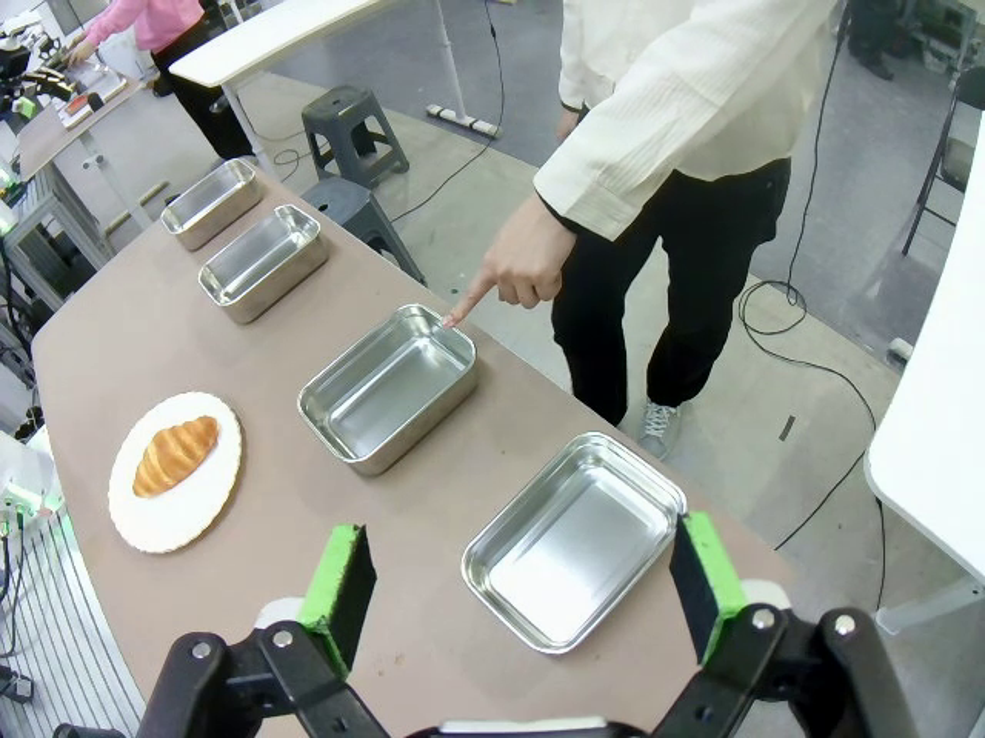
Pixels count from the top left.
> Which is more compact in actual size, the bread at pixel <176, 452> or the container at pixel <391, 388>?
The bread.
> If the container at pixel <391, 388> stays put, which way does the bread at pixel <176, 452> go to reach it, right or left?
Right.
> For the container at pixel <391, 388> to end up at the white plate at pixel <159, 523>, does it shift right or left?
Left.
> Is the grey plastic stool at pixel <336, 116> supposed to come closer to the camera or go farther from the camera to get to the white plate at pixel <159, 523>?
Closer.
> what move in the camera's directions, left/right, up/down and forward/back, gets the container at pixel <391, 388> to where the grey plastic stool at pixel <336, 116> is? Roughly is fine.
Left by 51 cm / up by 106 cm / forward by 134 cm.
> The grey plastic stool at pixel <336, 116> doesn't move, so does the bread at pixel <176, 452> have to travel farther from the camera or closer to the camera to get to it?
Farther.
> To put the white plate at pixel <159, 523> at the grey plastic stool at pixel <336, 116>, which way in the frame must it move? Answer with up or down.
Up.
